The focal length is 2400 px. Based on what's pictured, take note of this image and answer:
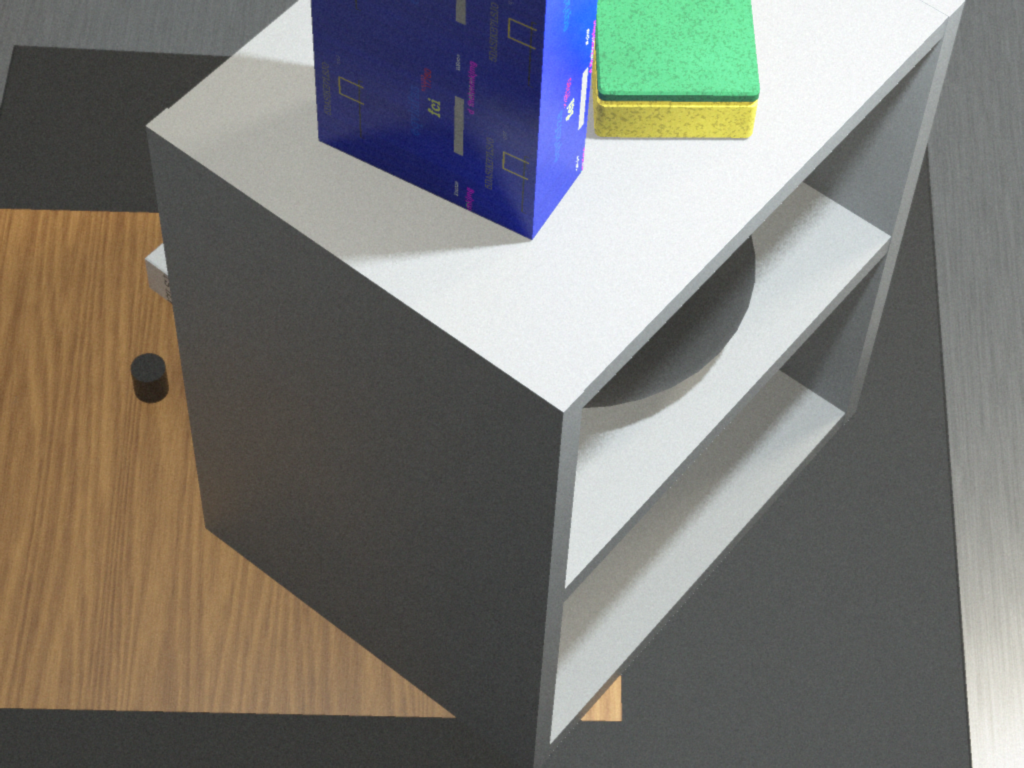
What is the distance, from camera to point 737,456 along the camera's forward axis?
1.25 meters

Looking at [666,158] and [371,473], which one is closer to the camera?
[666,158]

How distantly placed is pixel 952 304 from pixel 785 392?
83.8 cm

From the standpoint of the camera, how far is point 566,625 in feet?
3.89

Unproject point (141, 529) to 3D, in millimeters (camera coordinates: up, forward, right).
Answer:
(-74, 1224, -189)

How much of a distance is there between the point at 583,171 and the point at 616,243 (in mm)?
38

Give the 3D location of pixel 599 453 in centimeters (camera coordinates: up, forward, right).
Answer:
(-3.1, 106.4, 3.9)

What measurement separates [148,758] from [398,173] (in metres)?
0.35

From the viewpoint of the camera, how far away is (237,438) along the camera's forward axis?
1.12m

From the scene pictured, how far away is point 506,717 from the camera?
1127 millimetres

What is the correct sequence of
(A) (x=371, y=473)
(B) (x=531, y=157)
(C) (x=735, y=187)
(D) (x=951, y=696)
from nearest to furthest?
(B) (x=531, y=157), (C) (x=735, y=187), (A) (x=371, y=473), (D) (x=951, y=696)

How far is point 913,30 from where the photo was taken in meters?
1.01

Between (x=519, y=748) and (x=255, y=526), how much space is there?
16.9 centimetres

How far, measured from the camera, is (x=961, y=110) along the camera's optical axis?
86.37 inches

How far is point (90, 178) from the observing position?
135.2 centimetres

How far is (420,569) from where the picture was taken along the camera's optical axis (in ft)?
3.54

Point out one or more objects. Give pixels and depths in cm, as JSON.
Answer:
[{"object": "cap", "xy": [149, 378], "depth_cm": 125.1}]
